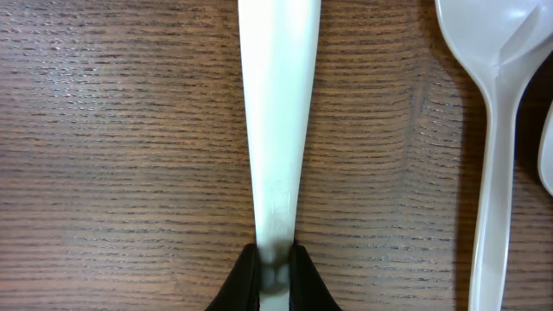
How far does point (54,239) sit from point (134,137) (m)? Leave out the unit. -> 0.048
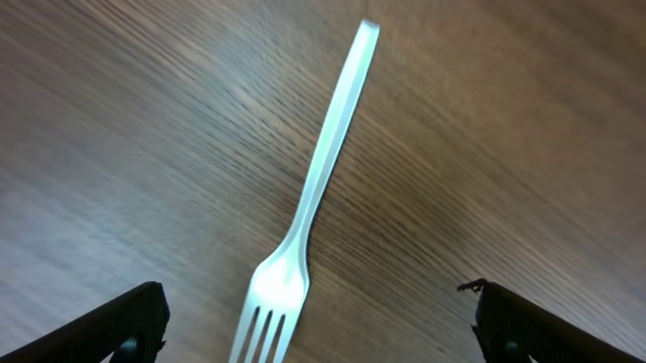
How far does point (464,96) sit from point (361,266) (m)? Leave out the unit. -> 0.096
